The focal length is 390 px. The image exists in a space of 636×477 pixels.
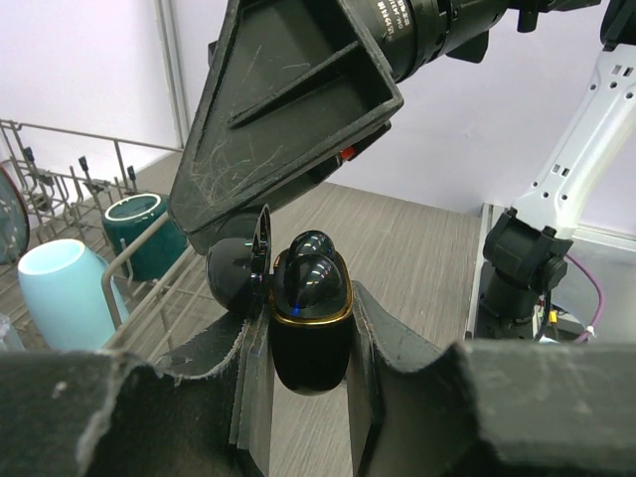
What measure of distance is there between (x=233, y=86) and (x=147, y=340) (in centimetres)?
41.8

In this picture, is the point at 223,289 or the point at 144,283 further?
the point at 144,283

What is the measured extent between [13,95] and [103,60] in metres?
0.185

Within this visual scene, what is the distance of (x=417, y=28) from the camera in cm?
17.5

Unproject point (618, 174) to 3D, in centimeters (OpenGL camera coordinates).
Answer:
(50.7, 11.2, -65.3)

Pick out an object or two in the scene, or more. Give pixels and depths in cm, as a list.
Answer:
- light-blue mug (55, 288): 35.4 cm
- teal mug (134, 224): 45.6 cm
- case (310, 343): 10.2 cm

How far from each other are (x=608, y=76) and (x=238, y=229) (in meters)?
0.439

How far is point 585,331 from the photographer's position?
1.659ft

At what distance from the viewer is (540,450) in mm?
29

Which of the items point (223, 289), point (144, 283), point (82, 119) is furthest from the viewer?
point (82, 119)

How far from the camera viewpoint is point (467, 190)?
2.514ft

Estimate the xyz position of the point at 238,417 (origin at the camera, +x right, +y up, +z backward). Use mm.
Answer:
(-15, -34, -74)

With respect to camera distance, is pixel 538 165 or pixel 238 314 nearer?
pixel 238 314

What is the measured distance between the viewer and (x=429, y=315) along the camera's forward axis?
0.525 m

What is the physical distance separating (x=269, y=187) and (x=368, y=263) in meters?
0.498

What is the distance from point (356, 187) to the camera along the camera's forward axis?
85.5cm

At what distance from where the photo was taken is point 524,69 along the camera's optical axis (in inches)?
24.69

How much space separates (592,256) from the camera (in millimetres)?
657
